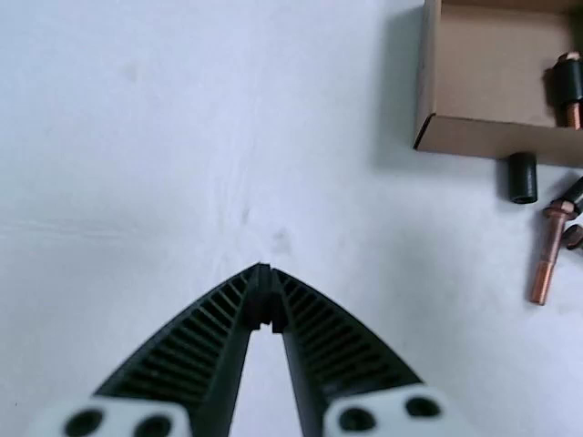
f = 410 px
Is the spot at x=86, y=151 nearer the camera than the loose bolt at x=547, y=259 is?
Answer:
Nope
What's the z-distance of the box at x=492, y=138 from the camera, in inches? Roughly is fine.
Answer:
11 in
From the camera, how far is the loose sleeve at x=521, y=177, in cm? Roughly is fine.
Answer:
29 cm
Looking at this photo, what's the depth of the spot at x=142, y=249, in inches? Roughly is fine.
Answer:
12 in
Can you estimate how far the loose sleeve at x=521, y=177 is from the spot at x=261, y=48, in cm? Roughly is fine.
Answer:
23 cm
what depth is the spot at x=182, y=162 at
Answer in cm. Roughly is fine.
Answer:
32 cm
